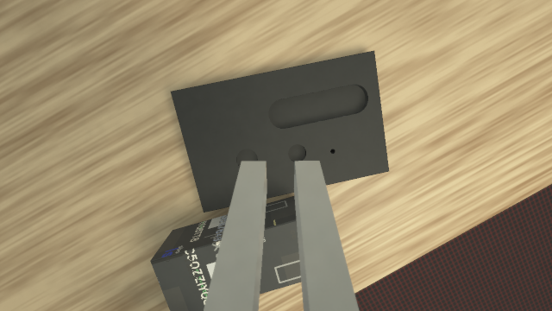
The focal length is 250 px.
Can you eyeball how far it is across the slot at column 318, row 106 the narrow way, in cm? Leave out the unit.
2.5

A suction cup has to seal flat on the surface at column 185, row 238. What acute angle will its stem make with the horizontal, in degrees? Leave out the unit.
0

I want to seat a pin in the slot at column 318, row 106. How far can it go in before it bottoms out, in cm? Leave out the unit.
0.6

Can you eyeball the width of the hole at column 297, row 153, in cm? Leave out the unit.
1.6

